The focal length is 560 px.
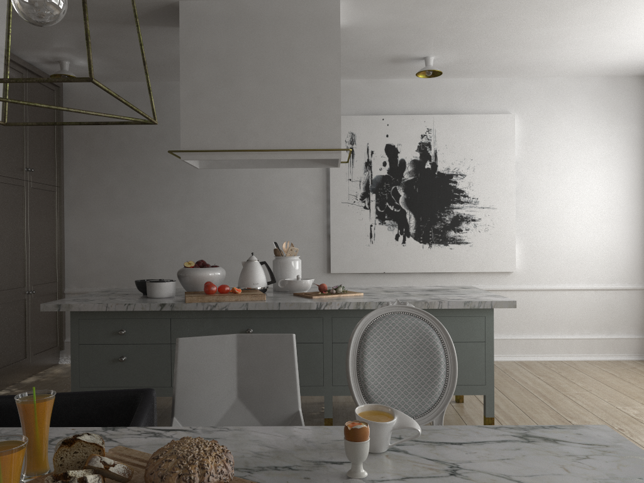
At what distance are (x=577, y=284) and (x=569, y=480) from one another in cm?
401

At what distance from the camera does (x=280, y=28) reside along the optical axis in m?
3.12

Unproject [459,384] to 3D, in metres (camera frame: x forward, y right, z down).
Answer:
(2.85, 0.70, 0.73)

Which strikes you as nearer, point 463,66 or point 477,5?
point 477,5

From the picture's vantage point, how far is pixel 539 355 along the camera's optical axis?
4.67 m

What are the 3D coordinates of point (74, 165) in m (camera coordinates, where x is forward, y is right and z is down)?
(4.73, -2.10, -0.65)

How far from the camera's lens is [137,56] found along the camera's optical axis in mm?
4072

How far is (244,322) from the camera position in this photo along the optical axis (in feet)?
9.36

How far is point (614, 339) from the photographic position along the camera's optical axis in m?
4.67

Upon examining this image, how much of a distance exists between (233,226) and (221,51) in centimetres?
186

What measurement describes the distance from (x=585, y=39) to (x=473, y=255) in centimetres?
180

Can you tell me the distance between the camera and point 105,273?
15.5ft

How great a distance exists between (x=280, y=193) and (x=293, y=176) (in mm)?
182

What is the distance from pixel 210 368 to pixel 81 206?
3528 millimetres

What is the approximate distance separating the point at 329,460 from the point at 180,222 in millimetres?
3823

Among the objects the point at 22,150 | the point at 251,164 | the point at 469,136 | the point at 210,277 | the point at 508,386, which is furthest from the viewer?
the point at 469,136

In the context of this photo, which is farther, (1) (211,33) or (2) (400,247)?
(2) (400,247)

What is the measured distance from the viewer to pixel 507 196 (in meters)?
4.65

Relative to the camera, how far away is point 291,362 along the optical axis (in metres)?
1.74

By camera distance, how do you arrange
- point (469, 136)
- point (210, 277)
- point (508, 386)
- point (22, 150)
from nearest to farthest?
point (210, 277), point (508, 386), point (22, 150), point (469, 136)

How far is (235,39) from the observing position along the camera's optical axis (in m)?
3.12

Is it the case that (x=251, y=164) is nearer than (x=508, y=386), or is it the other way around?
(x=251, y=164)

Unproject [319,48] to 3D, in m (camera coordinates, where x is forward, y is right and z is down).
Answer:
(3.12, -0.01, -1.08)
